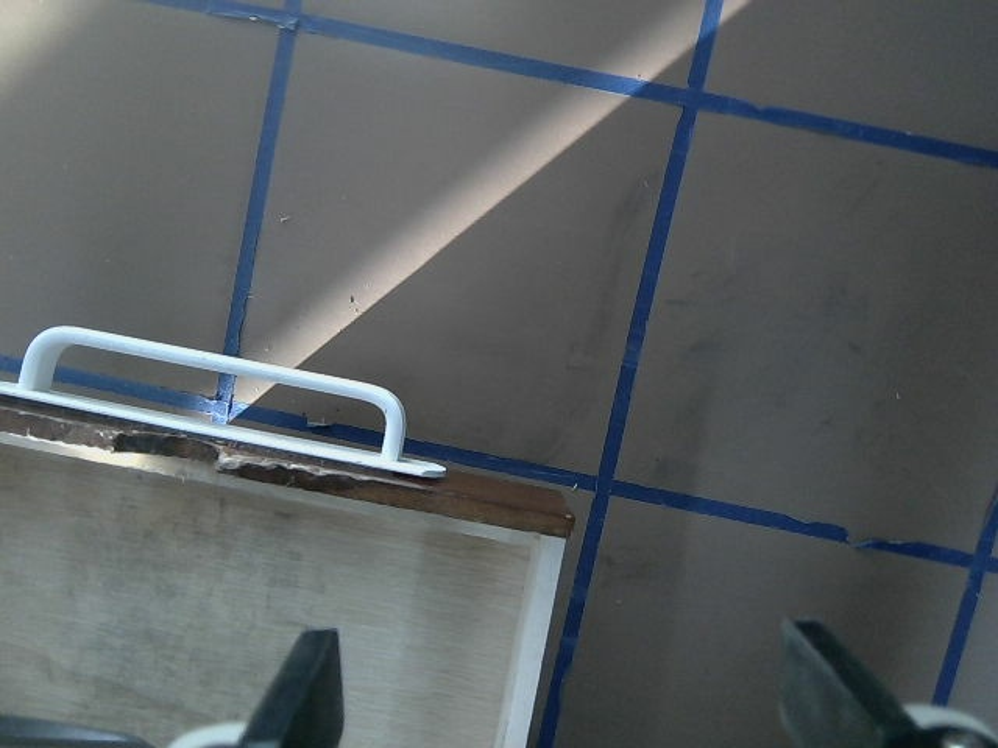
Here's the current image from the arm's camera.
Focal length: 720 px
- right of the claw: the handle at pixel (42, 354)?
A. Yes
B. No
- B
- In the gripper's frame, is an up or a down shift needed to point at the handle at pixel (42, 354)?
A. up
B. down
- A
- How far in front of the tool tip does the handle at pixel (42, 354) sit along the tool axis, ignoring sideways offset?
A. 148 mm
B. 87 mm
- A
